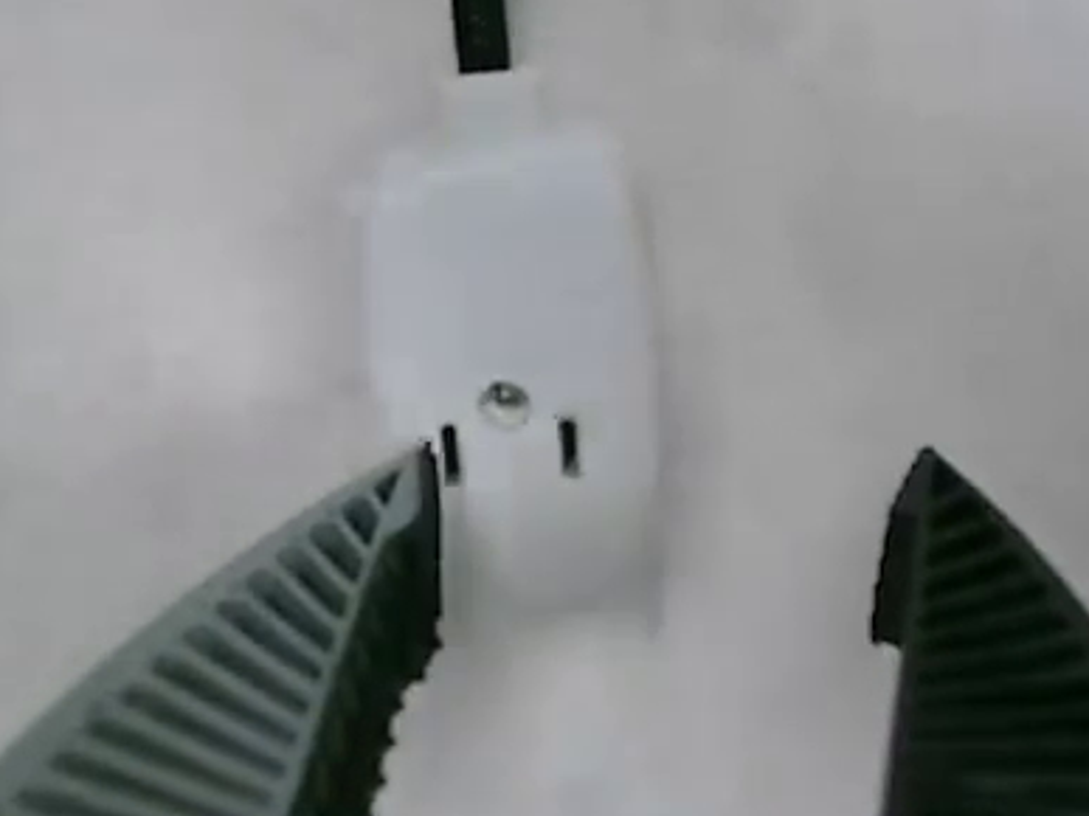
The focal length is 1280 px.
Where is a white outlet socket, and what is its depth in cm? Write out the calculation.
Position in the image: (507, 361)
Edge pixels: (370, 360), (655, 327)
Apparent size = sqrt((655 - 370)^2 + (360 - 327)^2) = 287 px
Physical size ≈ 3.2 cm
Depth = focal length * physical size / apparent size = 1280 * 3.2 / 287 = 14.3 cm
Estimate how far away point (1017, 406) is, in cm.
14.3
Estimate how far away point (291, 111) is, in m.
0.13
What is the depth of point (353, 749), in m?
0.10
